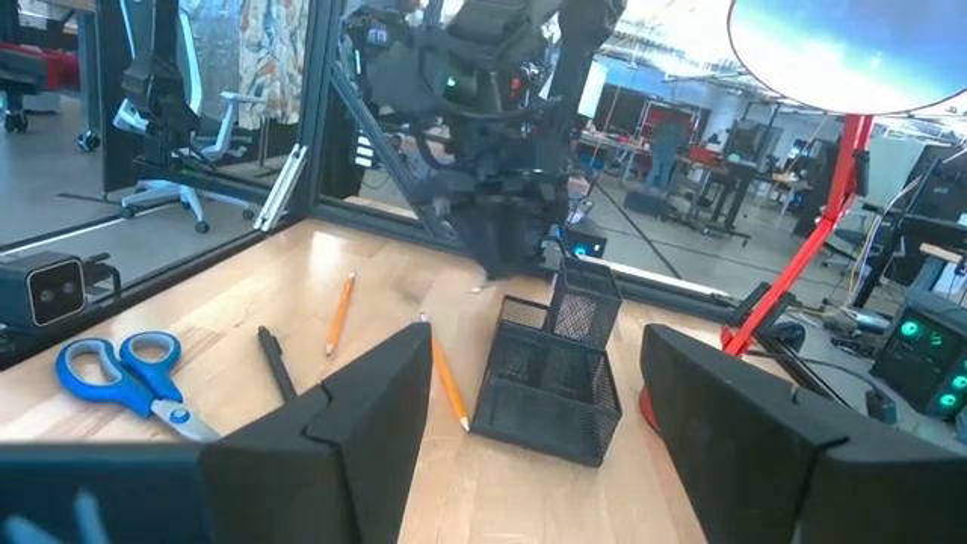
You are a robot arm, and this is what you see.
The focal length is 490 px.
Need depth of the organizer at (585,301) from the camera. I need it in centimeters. 48 centimeters.
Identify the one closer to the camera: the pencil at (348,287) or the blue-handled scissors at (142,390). The blue-handled scissors.
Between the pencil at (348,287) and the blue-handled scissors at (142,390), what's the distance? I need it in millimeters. 260 millimeters.
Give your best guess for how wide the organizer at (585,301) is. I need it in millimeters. 64 millimeters.
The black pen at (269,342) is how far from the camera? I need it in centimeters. 43 centimeters.
